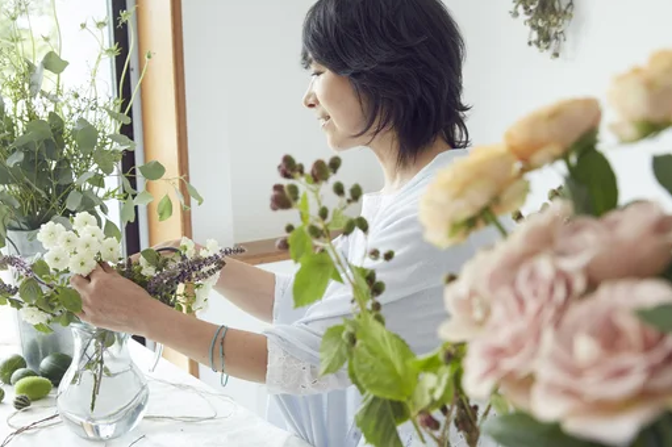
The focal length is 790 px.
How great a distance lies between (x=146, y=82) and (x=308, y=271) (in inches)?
74.3

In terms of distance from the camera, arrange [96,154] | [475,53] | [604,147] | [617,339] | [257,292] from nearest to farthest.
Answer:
[617,339] < [604,147] < [96,154] < [257,292] < [475,53]

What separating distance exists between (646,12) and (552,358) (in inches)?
78.6

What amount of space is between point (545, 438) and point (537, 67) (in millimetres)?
2135

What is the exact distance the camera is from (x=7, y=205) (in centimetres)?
127

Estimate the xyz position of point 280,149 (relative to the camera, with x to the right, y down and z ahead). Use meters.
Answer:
(-0.18, -0.25, 2.63)

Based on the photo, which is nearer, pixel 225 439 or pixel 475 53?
pixel 225 439

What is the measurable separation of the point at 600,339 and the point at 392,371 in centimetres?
26

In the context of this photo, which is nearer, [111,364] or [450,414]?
[450,414]

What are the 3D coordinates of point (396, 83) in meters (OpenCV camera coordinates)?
(0.11, -0.25, 1.40)

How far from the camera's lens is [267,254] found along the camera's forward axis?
7.70 ft

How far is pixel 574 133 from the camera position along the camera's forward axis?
16.9 inches

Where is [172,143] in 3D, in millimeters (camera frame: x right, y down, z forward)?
(-460, -225, 2228)

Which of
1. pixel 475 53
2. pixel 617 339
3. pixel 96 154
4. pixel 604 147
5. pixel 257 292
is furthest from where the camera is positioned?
pixel 475 53

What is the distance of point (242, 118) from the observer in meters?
2.53

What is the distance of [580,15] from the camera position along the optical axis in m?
2.24

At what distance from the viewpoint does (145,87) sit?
7.71 ft

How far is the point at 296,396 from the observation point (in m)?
1.38

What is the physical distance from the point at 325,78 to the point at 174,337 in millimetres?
552

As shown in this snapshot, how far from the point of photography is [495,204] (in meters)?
0.44

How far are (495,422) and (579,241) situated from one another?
0.33ft

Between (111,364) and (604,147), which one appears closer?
(604,147)

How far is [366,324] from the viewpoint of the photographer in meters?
0.58
